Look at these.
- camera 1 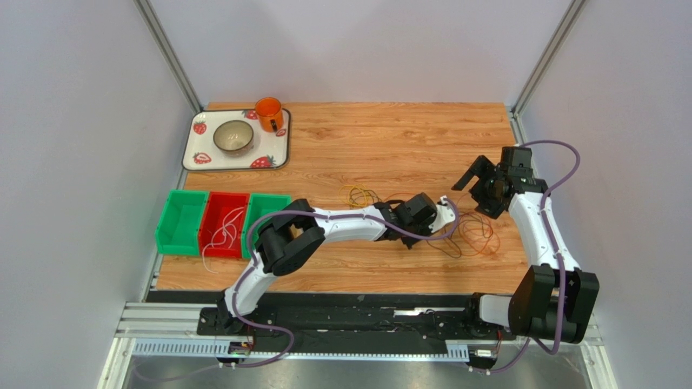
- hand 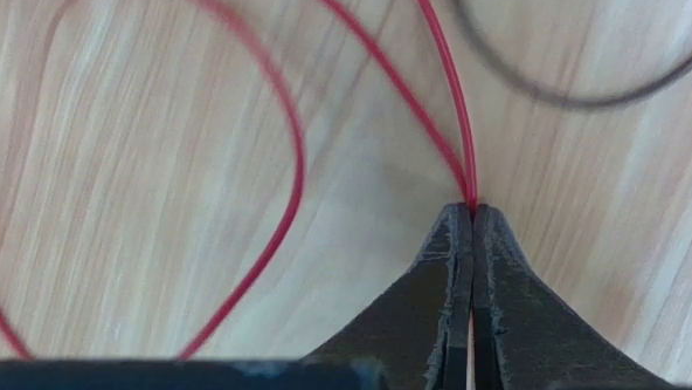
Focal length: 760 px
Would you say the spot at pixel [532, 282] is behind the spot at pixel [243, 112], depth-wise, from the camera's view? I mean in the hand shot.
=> No
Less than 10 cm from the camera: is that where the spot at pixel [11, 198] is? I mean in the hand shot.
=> No
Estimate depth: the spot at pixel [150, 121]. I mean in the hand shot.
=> ~16.2 cm
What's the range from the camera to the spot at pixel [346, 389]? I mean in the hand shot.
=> ~3.4 cm
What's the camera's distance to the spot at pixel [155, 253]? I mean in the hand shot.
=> ~17.0 cm
